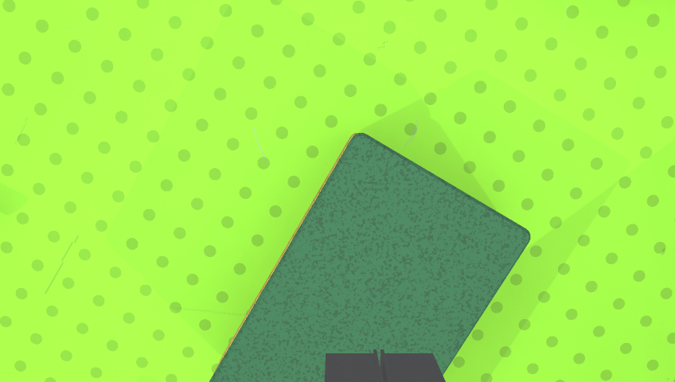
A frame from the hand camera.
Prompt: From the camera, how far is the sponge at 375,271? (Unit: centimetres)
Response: 15.3

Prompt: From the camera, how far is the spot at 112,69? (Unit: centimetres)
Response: 17.0

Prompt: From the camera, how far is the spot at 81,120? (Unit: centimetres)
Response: 17.2

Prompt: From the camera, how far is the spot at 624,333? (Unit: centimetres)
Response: 18.4

